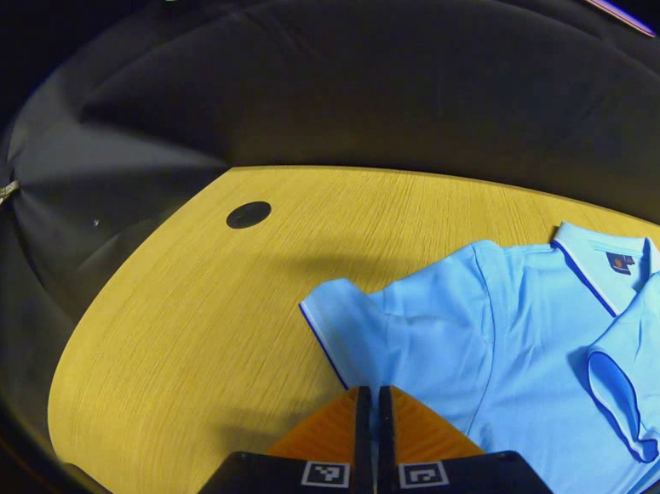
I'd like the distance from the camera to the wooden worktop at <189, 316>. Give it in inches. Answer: 7.7 in
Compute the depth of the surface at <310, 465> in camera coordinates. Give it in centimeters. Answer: 5.7 cm
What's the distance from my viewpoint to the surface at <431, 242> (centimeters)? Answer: 22.2 cm
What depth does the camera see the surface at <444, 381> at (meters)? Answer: 0.133 m
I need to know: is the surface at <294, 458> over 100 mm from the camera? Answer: No
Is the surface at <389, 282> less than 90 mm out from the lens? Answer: No
